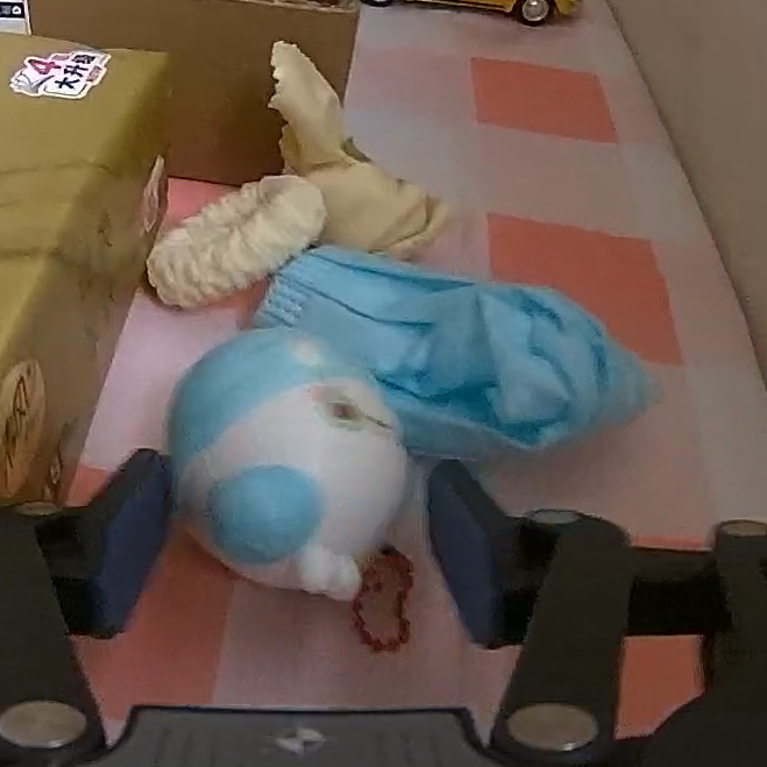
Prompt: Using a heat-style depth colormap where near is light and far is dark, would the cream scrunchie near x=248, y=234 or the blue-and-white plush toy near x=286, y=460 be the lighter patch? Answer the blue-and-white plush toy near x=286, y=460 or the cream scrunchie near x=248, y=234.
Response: The blue-and-white plush toy

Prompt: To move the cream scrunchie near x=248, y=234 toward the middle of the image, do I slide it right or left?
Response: Right

